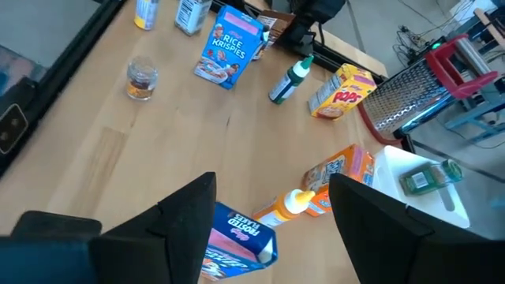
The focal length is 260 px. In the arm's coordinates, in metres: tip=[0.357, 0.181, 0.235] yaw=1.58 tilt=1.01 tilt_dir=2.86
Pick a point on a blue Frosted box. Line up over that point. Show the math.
Blue Frosted box: pixel (238, 237)
Going straight down, the gripper lands at: (169, 263)
Error right in the image: about 0.038 m
Error up in the image: about 0.009 m
Image right, in the arm's axes = (cos(yaw), sin(yaw)) = (cos(1.58), sin(1.58)) = (-0.009, 1.000)
Image up, in the arm's axes = (-sin(yaw), cos(yaw)) = (-1.000, -0.009)
Move = error right * image right + error up * image up = 0.038 * (-0.009, 1.000) + 0.009 * (-1.000, -0.009) = (-0.009, 0.038) m
New position = tip + move = (0.357, 0.181) + (-0.009, 0.038) = (0.348, 0.219) m
Length of the move = sqrt((-0.009)^2 + 0.038^2) = 0.039 m
Lined up before the move (within 0.02 m)? 0.039 >= 0.02, so no
